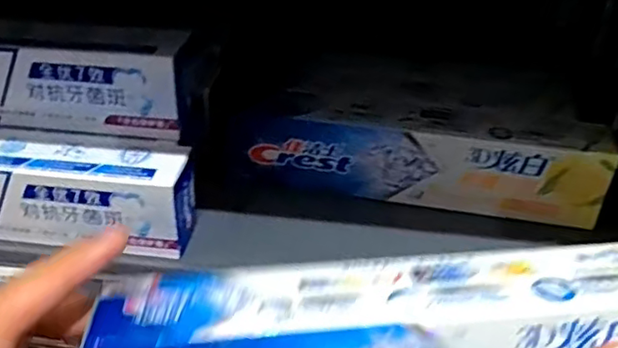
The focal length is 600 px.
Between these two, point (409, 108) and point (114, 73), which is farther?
point (409, 108)

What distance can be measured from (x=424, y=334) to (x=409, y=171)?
6.65 inches

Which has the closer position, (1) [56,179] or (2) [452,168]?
(1) [56,179]

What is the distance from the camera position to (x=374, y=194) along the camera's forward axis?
36.8 cm

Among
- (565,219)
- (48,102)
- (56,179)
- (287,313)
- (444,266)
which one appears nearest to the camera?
(287,313)

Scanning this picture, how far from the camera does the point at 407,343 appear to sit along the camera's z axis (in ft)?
0.64

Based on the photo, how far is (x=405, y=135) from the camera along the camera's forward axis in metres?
0.34

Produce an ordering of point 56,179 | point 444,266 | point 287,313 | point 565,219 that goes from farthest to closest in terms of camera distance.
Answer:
point 565,219 → point 56,179 → point 444,266 → point 287,313

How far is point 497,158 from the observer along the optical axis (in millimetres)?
342

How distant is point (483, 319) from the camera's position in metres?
0.20

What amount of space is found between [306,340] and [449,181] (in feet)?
0.61

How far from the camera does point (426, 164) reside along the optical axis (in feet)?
1.15

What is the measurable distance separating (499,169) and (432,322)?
0.559 feet

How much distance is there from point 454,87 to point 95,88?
220mm

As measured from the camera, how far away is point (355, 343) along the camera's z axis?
19.3cm

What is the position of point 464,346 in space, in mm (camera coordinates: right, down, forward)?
(50, 56, 199)

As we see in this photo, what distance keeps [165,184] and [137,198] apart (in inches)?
0.69

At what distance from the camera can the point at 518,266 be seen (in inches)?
8.76

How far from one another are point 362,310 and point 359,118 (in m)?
0.17

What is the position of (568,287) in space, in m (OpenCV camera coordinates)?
(0.086, 0.038, 0.209)

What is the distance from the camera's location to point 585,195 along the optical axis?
1.130 ft

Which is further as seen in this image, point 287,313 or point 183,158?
point 183,158

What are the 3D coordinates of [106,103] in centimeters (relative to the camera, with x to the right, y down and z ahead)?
(-10.9, -3.8, 31.6)
